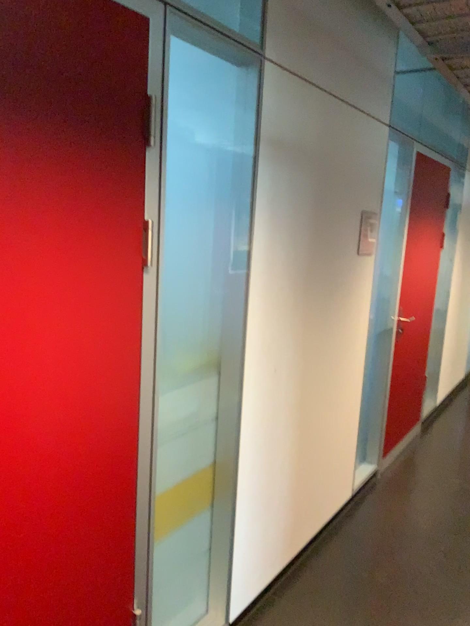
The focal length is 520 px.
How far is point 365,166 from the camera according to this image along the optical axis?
260 centimetres

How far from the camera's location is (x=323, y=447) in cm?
265

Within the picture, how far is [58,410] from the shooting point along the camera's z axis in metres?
1.21

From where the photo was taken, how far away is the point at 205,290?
74.3 inches

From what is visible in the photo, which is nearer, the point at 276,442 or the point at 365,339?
the point at 276,442

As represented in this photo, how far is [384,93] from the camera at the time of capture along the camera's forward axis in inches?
105

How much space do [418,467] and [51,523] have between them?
298 centimetres

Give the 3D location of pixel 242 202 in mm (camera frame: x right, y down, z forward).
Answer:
(28, -350, 1767)

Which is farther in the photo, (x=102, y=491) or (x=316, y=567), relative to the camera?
(x=316, y=567)

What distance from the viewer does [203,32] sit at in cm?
150

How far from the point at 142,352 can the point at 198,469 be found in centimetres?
72

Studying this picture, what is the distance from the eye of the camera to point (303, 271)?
217 cm

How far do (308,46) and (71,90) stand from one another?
1.17 metres

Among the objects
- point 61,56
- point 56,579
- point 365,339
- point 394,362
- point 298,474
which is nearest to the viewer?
point 61,56

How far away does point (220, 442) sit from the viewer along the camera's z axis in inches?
77.4

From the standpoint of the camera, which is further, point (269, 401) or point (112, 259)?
point (269, 401)

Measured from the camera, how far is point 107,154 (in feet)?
4.02

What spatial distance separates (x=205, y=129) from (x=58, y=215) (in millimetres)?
794

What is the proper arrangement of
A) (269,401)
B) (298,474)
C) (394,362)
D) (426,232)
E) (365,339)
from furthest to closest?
(426,232)
(394,362)
(365,339)
(298,474)
(269,401)

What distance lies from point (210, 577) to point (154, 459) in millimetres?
769

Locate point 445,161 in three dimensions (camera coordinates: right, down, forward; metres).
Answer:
(1.61, -1.11, 3.98)

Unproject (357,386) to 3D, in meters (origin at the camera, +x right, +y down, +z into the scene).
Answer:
(0.70, 0.45, 2.94)

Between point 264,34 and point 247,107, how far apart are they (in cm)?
24
